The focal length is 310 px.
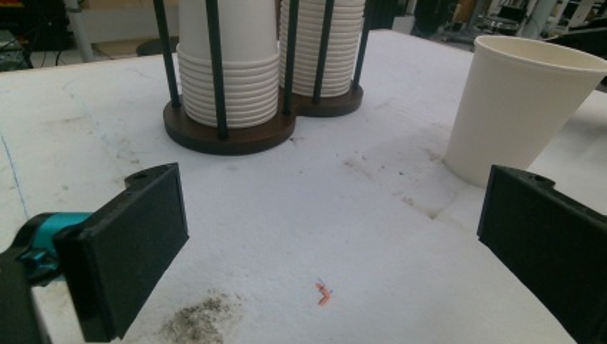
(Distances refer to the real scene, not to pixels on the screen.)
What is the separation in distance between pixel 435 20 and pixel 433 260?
3.94 m

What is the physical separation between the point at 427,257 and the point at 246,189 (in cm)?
11.2

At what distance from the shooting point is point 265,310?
133mm

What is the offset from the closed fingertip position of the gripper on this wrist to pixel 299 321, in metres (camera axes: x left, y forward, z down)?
(0.011, 0.018, 0.056)

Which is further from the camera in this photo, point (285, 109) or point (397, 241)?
point (285, 109)

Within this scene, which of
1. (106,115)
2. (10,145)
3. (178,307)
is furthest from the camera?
(106,115)

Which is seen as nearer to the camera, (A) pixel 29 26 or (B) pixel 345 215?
(B) pixel 345 215

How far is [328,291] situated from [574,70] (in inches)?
6.90

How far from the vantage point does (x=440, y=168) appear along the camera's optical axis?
0.796 feet

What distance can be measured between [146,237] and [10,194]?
16.0 centimetres

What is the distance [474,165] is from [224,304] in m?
0.19

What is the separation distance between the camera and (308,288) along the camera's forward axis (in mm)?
144

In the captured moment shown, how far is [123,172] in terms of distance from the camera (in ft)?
0.65

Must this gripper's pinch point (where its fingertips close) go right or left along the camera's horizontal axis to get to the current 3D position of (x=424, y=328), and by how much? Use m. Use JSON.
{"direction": "right", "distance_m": 0.043}

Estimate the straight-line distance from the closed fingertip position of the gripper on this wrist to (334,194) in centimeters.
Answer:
9.0

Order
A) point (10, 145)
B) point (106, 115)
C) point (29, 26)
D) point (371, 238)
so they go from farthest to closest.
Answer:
point (29, 26), point (106, 115), point (10, 145), point (371, 238)

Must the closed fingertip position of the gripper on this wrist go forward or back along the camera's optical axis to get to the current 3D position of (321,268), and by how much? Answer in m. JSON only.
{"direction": "forward", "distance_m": 0.041}

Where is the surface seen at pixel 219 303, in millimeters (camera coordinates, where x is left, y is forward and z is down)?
(36, 134, 57)

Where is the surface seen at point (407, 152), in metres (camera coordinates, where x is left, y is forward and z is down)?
(-0.085, 0.256, -0.016)

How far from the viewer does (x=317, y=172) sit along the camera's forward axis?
0.22 m

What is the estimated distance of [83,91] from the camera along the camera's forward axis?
287mm

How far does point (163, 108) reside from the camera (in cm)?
25.2

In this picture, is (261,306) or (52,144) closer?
(261,306)

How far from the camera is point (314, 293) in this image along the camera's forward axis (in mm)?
143

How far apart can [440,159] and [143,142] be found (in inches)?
9.10

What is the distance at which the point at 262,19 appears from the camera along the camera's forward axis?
8.15 inches

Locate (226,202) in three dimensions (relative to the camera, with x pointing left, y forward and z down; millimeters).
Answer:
(46, 185, 18)
